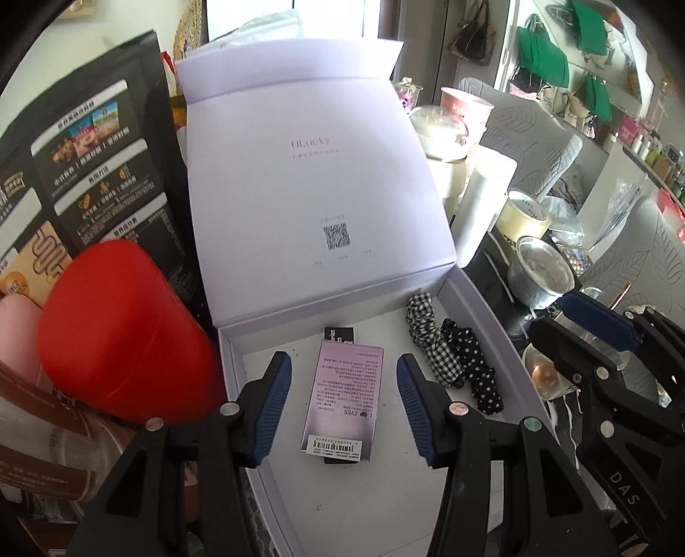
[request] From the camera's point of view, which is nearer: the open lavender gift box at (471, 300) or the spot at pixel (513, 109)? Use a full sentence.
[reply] When the open lavender gift box at (471, 300) and the spot at pixel (513, 109) are compared by distance to the camera, the closer is the open lavender gift box at (471, 300).
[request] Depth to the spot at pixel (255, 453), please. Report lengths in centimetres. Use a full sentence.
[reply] Seen from the camera, the spot at pixel (255, 453) lies at a depth of 6.4cm.
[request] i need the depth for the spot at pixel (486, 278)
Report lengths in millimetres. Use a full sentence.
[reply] From the lens, the spot at pixel (486, 278) is about 300mm away.
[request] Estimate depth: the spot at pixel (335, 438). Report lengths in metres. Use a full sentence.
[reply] The spot at pixel (335, 438) sits 0.159m from the camera.
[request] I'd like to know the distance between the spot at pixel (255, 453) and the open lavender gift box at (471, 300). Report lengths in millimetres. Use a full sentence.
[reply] The actual distance between the spot at pixel (255, 453) and the open lavender gift box at (471, 300) is close to 217mm.
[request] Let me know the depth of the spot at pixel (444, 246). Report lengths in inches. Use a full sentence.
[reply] The camera is separated from the spot at pixel (444, 246) by 8.9in.
